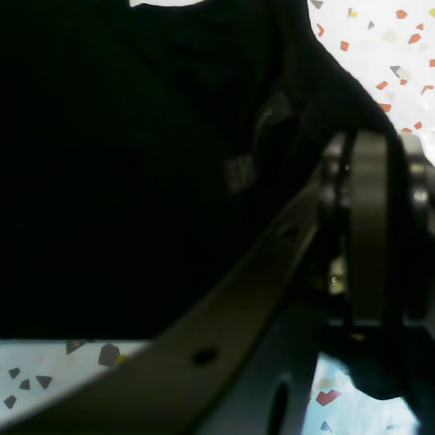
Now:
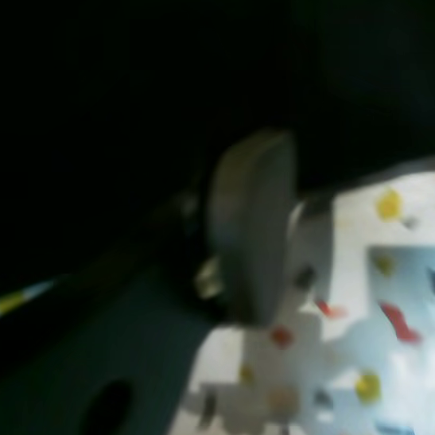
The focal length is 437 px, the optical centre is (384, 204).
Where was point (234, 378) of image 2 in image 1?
hidden
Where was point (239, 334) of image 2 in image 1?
hidden
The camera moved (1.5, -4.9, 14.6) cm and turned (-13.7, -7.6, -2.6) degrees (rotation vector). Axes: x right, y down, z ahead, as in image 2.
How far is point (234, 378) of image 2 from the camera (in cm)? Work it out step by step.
Match in image 1: hidden, so can't triangulate
Estimated depth: about 17.8 cm
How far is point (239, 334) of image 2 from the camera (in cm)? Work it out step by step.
Match in image 1: hidden, so can't triangulate
Estimated depth: about 17.7 cm
